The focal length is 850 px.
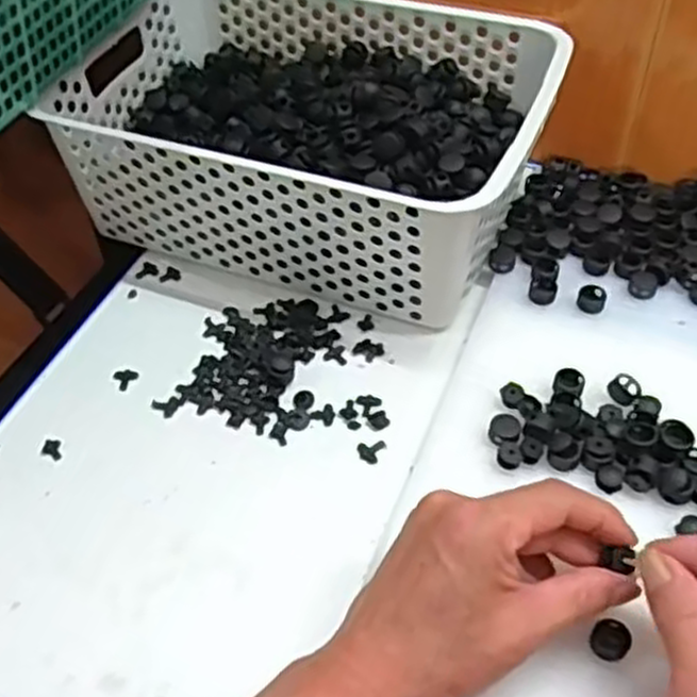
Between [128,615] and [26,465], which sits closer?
[128,615]

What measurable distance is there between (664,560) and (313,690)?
152mm

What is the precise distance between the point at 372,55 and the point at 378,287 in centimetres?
19.4

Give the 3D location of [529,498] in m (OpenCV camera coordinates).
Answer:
(0.075, 0.062, 0.356)

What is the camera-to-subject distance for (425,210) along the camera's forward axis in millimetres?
452

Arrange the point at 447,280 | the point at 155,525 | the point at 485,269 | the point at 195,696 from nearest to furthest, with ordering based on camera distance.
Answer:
the point at 195,696, the point at 155,525, the point at 447,280, the point at 485,269

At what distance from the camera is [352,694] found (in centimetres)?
33.9

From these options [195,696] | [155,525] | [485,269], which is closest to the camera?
[195,696]

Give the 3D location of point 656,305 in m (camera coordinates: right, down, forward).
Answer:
(0.190, -0.026, 0.527)

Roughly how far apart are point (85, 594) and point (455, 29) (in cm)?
42.9

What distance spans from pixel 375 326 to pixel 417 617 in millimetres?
231

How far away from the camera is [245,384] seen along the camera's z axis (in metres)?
0.509

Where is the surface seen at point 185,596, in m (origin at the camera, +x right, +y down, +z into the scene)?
(-0.082, 0.125, 0.430)

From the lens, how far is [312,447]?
0.483m

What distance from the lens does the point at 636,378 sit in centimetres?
49.3

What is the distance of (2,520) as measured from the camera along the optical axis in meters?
0.463

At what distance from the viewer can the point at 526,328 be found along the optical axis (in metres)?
0.520

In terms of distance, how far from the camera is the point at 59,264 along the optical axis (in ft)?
3.820

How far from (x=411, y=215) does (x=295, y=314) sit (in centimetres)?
12.1

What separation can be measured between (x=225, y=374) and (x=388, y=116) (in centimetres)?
19.5

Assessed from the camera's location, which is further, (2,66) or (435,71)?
(435,71)

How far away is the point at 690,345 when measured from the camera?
1.662 ft
